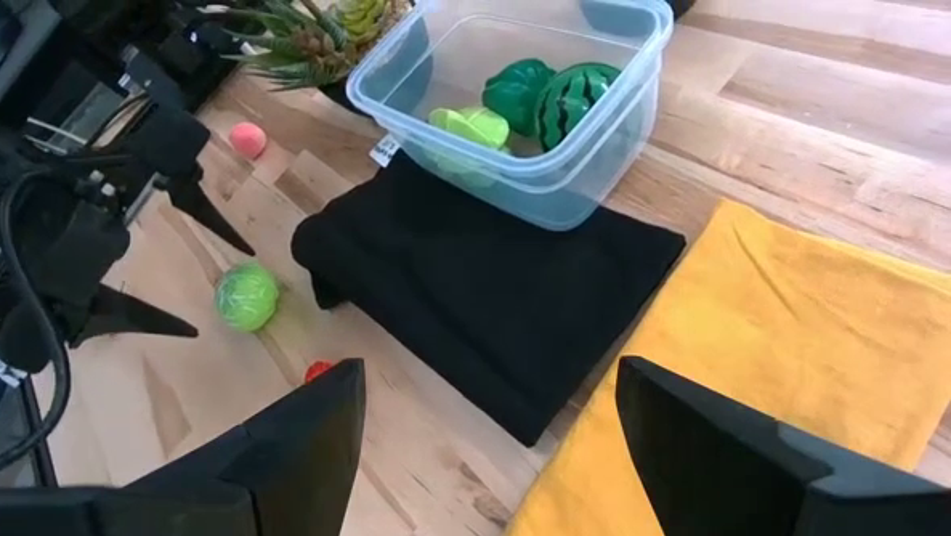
Question: From the camera's view, if the gripper moved a little rightward, would the space between it and the dark-striped green melon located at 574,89 get larger or smaller?
A: smaller
B: larger
Answer: A

Question: If only the right half of the picture were kept, would the part of the yellow cloth located at 796,320 be cropped out?
A: no
B: yes
Answer: A

Question: If I crop the image to keep only what lies left of the gripper, will the dark-striped green melon still be in the crop?
A: no
B: yes
Answer: A

